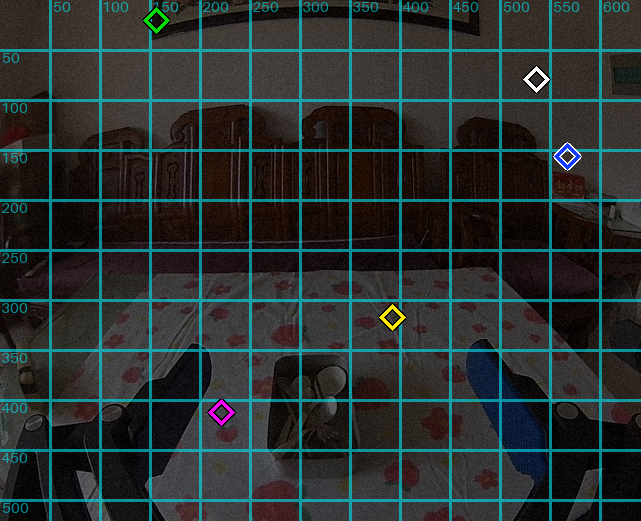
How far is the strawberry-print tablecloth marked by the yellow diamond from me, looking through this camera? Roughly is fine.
0.7 m
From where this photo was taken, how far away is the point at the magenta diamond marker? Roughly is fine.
0.5 m
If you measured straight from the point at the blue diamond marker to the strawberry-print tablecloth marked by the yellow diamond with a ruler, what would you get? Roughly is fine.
1.7 m
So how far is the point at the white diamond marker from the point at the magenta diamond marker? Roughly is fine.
2.1 m
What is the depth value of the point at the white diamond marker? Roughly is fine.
1.3 m
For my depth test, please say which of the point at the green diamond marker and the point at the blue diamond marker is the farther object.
the point at the blue diamond marker
